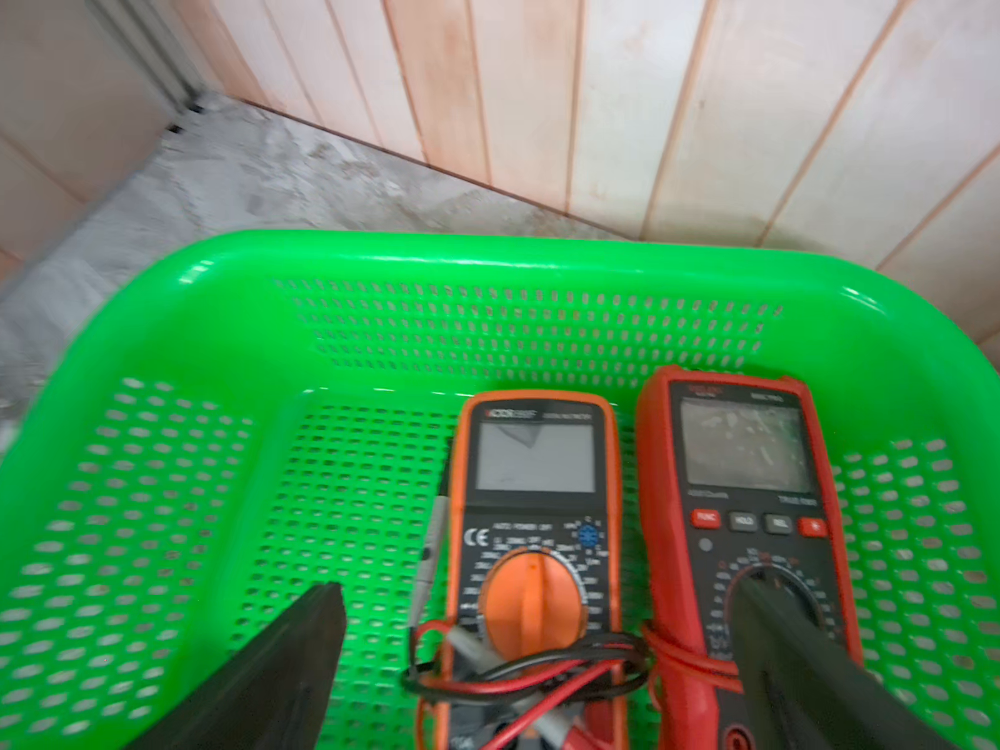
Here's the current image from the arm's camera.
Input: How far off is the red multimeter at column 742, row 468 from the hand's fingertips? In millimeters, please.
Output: Estimated at 124 mm.
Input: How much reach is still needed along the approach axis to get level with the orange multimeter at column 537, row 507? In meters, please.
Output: 0.083 m forward.
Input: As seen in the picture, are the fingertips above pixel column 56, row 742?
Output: Yes.
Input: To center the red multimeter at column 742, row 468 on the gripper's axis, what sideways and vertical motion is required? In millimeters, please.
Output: The gripper should go 86 mm right and 30 mm down.
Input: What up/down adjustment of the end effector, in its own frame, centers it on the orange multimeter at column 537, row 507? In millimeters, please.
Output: Move 50 mm down.
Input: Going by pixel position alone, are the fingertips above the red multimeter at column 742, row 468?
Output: No.
